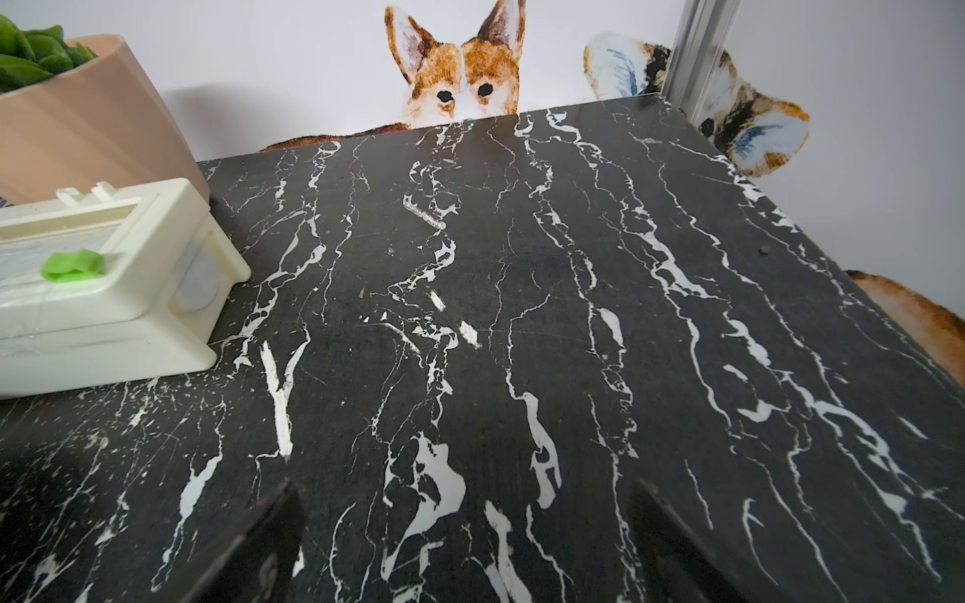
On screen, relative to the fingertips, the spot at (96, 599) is lower.
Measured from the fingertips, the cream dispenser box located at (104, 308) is 195 mm away.
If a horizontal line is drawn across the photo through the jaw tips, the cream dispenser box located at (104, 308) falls above it.
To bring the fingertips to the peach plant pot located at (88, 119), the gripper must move 257 mm left, 92 mm up and 190 mm forward.
